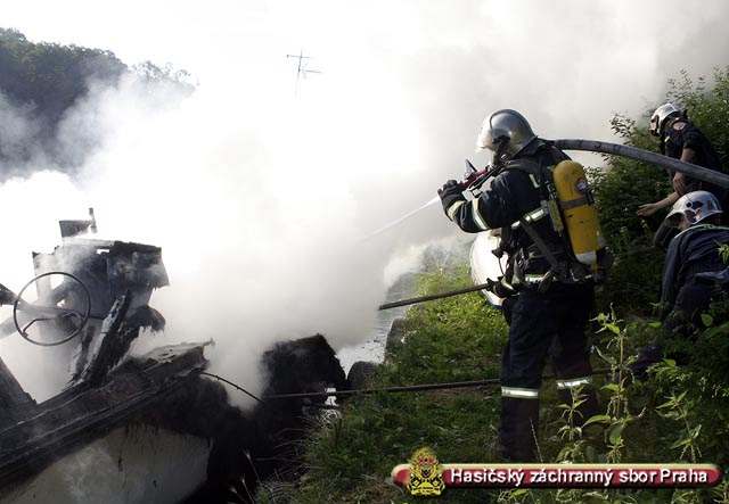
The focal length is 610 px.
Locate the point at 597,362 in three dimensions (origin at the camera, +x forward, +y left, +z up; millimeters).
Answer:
(5391, -2068, -981)

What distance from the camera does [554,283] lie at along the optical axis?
12.7 ft

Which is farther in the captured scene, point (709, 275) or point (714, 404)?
point (709, 275)

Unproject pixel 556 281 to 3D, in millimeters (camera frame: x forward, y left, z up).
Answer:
(3857, -1219, -188)

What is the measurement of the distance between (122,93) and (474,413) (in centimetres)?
923

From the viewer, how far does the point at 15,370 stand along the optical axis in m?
5.28

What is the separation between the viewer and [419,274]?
11688mm

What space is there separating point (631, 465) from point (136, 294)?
12.9 feet

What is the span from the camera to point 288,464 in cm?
575

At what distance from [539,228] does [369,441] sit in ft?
6.87

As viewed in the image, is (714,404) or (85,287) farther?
(85,287)

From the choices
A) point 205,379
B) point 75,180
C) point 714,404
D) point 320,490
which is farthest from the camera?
point 75,180

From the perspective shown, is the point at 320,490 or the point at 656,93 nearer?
the point at 320,490

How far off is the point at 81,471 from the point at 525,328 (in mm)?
3182

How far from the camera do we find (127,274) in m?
4.98

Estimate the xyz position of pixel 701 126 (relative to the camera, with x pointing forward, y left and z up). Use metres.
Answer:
(6.82, -3.78, 1.41)

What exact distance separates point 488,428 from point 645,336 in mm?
1498

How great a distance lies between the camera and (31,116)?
3022cm

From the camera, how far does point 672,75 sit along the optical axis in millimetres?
10672

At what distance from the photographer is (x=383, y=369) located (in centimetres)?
646

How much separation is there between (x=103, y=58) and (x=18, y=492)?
36902mm

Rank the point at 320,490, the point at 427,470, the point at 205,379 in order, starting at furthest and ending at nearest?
1. the point at 205,379
2. the point at 320,490
3. the point at 427,470

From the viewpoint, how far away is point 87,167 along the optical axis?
965cm
